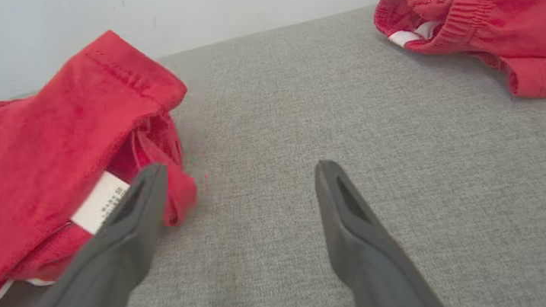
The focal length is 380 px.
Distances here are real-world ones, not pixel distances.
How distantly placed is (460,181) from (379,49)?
147mm

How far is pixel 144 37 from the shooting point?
56.4 centimetres

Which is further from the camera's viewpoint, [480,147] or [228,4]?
[228,4]

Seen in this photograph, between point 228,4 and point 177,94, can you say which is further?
point 228,4

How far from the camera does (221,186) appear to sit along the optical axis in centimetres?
20.4

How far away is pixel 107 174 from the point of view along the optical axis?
0.168m

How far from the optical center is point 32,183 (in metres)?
0.156

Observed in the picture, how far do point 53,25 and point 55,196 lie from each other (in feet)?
1.625

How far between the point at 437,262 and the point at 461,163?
0.059 meters

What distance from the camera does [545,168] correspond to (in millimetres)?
177

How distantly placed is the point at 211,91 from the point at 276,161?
11.3cm

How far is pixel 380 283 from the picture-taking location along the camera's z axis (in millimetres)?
72

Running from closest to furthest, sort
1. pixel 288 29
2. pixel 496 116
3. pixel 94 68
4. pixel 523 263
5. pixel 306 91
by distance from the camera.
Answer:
pixel 523 263
pixel 94 68
pixel 496 116
pixel 306 91
pixel 288 29

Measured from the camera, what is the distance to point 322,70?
0.284m

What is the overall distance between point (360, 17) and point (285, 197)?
0.249 metres

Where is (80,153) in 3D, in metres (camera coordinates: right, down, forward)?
(-0.086, 0.000, 0.163)

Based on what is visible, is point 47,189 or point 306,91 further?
point 306,91

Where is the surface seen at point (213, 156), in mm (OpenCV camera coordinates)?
(-36, 2, 227)

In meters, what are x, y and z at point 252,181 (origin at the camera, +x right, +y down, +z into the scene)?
(-0.011, 0.015, 0.203)

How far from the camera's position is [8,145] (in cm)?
15.8

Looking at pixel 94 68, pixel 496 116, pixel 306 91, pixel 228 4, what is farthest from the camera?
pixel 228 4

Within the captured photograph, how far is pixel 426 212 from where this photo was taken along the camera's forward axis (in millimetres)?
170
